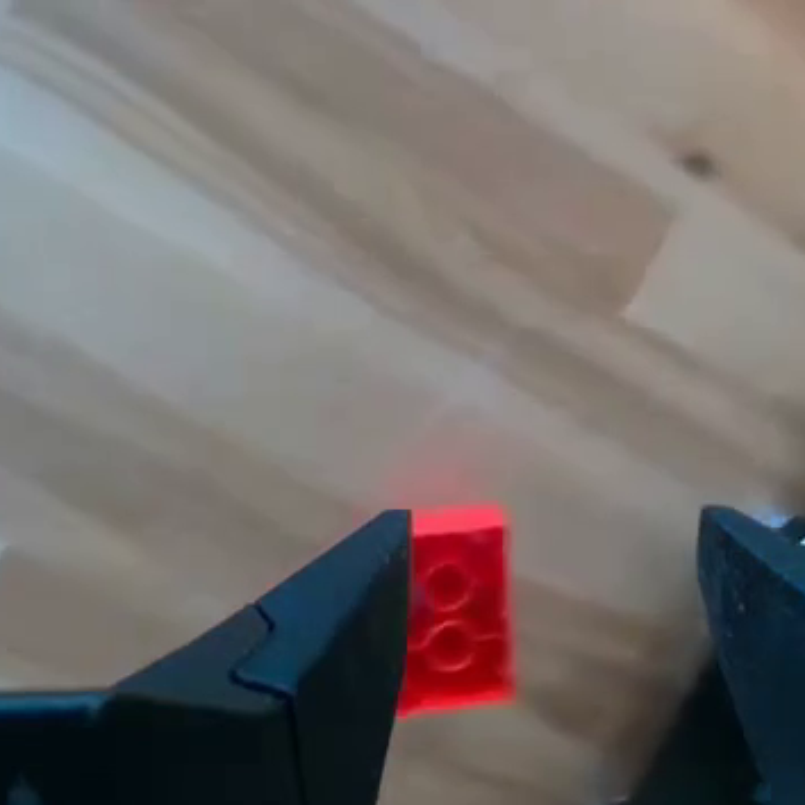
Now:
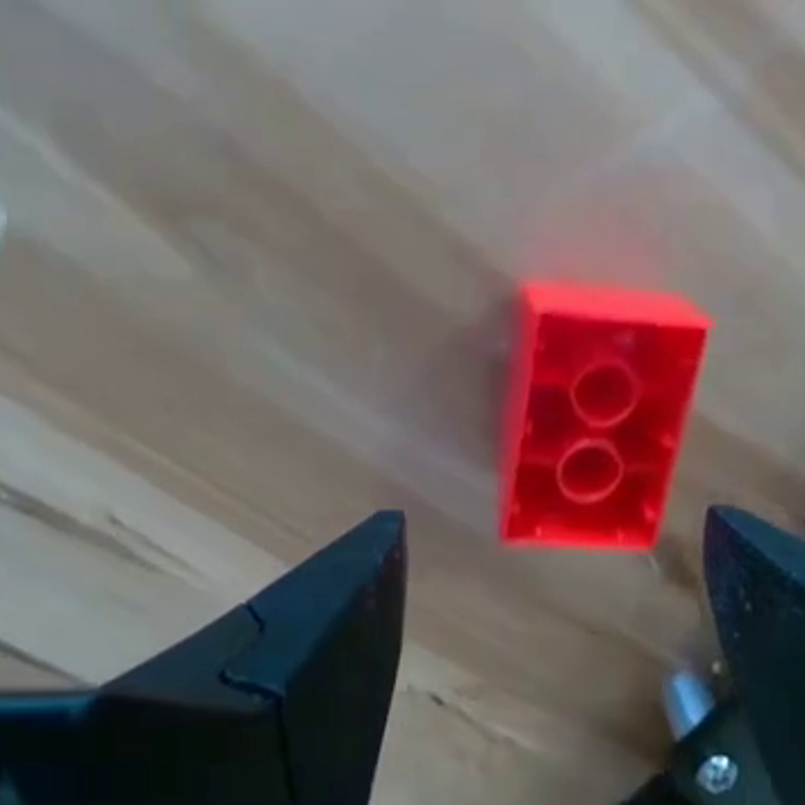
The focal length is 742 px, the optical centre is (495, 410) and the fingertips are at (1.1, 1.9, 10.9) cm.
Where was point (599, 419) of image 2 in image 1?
[446, 606]
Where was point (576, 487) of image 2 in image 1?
[444, 661]
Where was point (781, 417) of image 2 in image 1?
[602, 576]
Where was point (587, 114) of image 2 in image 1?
[401, 395]
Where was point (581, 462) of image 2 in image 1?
[442, 641]
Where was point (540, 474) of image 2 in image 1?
[414, 657]
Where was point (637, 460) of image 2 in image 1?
[485, 631]
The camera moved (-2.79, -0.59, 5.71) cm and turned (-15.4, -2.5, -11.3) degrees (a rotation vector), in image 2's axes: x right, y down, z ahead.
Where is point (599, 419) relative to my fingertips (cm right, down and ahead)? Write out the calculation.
Match in image 1: (446, 606)
Lens distortion: small
With the camera's turn undone = (446, 606) rotated by (15.4, 2.5, 11.3) degrees = (463, 393)
Disparity in x = 463 - 599 = -136 px
Pixels from centre = 463 - 495 = -32 px
Depth = (focal length * move right - pixels from centre * move ahead) / disparity = (742 * (-2.79) - (-32) * 5.71) / (-136) = (-2070.18 - (-182.72)) / (-136) = -1887.46 / (-136) = 13.9 cm
Right of the camera = (x - centre x) * depth / focal length = (599 - 495) * 13.9 / 742 = 1.9 cm
Down from the camera = (y - centre y) * depth / focal length = (419 - 410) * 13.9 / 742 = 0.2 cm
From the fingertips = (right, down, depth) - fingertips = (1.9, 0.2, 13.9) - (1.1, 1.9, 10.9) = (0.8, -1.7, 3.0) cm
Between the fingers? no
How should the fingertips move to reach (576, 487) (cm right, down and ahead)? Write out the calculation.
Match in image 1: (444, 661)
Lens distortion: small
With the camera's turn undone = (444, 661) rotated by (15.4, 2.5, 11.3) degrees = (452, 443)
Disparity in x = 452 - 576 = -124 px
Pixels from centre = 452 - 495 = -43 px
Depth = (focal length * move right - pixels from centre * move ahead) / disparity = (742 * (-2.79) - (-43) * 5.71) / (-124) = (-2070.18 - (-245.53)) / (-124) = -1824.65 / (-124) = 14.7 cm
Right of the camera = (x - centre x) * depth / focal length = (576 - 495) * 14.7 / 742 = 1.6 cm
Down from the camera = (y - centre y) * depth / focal length = (487 - 410) * 14.7 / 742 = 1.5 cm
From the fingertips = (right, down, depth) - fingertips = (1.6, 1.5, 14.7) - (1.1, 1.9, 10.9) = (0.5, -0.4, 3.8) cm
Between the fingers? no
